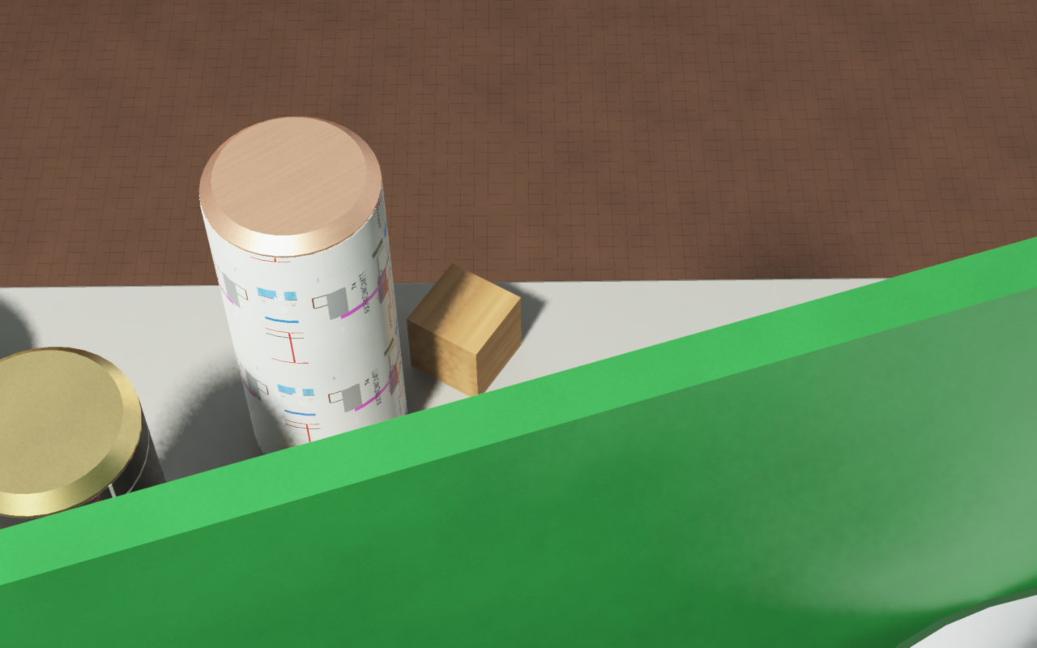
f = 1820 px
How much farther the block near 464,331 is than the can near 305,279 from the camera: 10 centimetres.
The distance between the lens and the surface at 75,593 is 36 centimetres.
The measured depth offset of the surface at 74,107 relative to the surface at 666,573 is 142 centimetres.
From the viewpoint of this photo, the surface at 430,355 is 64 centimetres away.
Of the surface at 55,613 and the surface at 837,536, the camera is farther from the surface at 837,536.
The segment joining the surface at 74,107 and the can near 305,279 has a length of 141 centimetres.
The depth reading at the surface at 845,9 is 193 centimetres.
